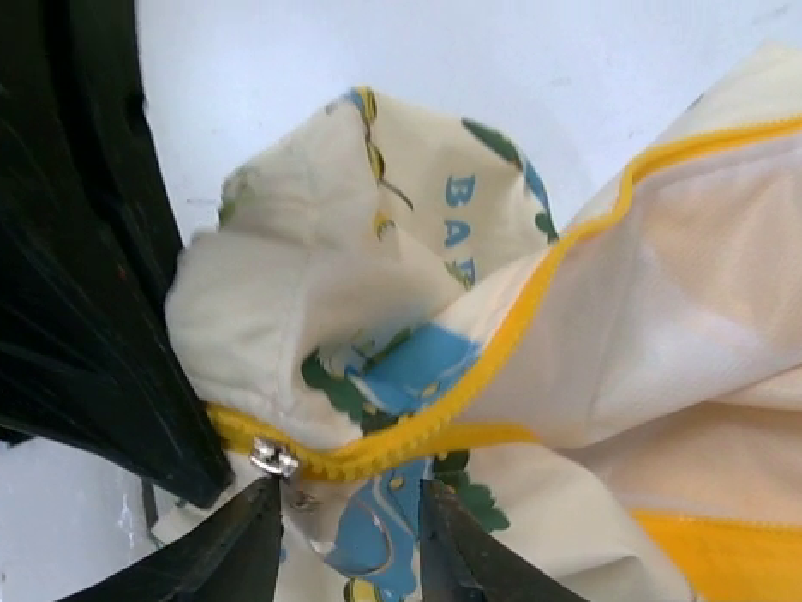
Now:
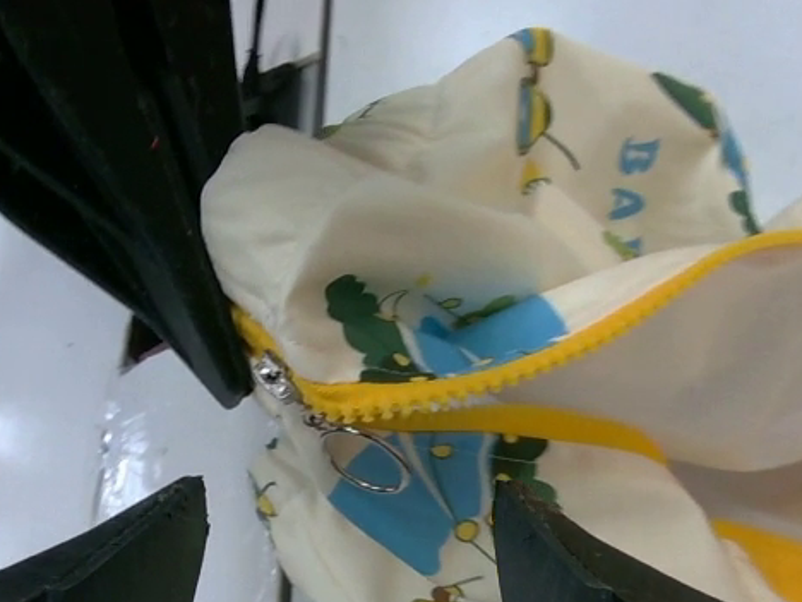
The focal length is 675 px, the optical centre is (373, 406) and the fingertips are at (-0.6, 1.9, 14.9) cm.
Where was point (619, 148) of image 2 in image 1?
[444, 185]
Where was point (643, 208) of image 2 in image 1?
[470, 233]
